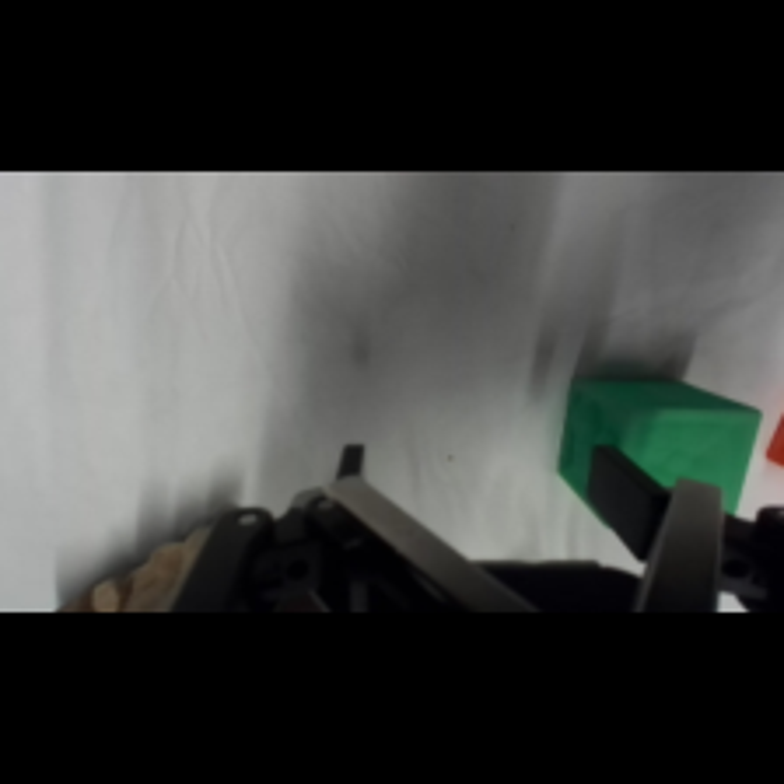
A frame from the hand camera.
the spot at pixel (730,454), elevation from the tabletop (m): 0.052
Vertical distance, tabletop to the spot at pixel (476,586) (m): 0.148
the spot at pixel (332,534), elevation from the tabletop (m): 0.124
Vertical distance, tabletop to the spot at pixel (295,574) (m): 0.123
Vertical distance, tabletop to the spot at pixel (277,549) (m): 0.124
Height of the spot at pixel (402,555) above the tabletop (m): 0.138
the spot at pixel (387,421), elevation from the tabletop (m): 0.000
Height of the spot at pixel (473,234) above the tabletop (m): 0.000
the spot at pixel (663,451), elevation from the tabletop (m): 0.052
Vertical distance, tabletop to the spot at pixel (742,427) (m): 0.052
